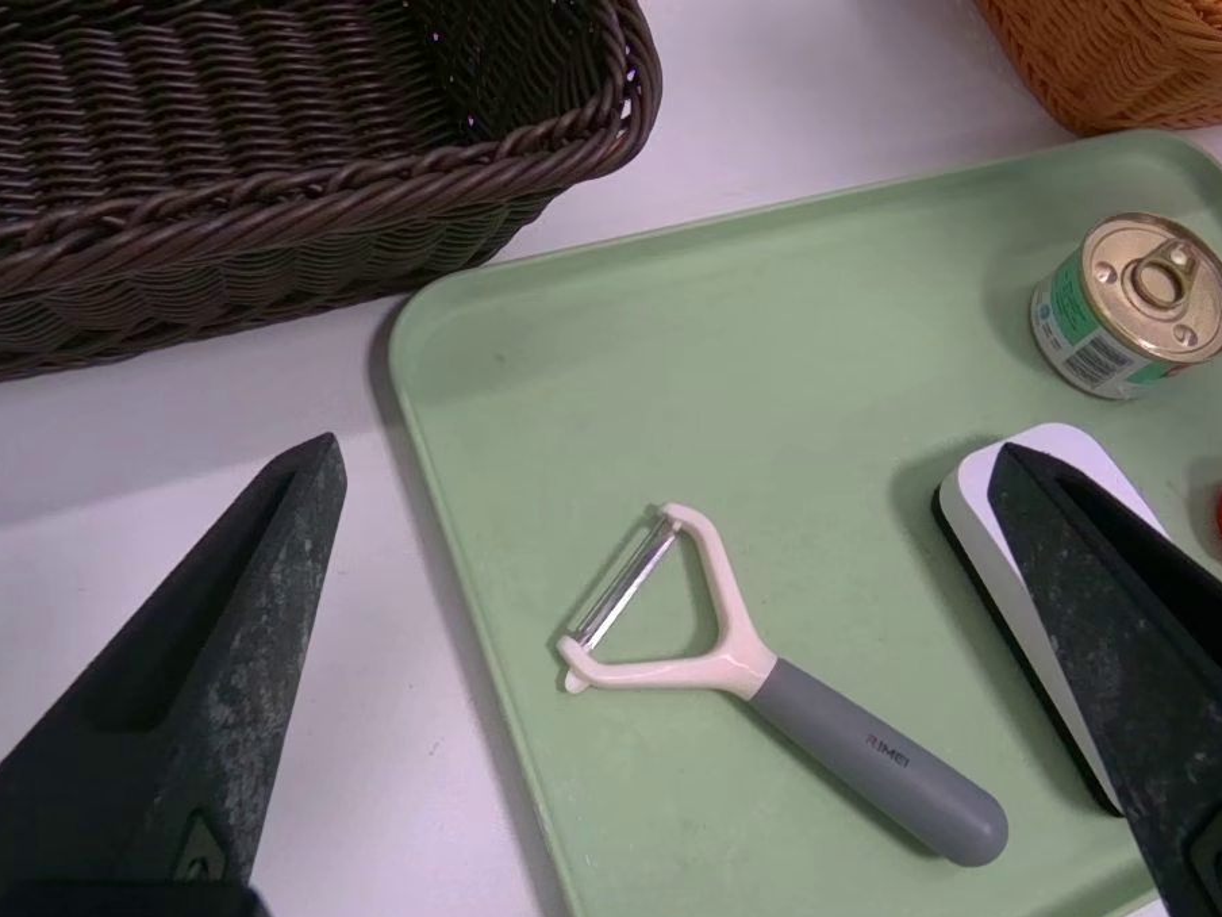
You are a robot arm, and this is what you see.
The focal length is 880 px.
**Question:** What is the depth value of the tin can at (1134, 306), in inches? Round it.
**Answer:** 13 inches.

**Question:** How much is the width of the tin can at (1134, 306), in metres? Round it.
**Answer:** 0.07 metres.

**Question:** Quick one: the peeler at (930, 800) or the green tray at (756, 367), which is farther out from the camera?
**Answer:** The green tray.

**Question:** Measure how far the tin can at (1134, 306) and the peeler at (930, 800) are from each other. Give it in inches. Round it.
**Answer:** 8 inches.

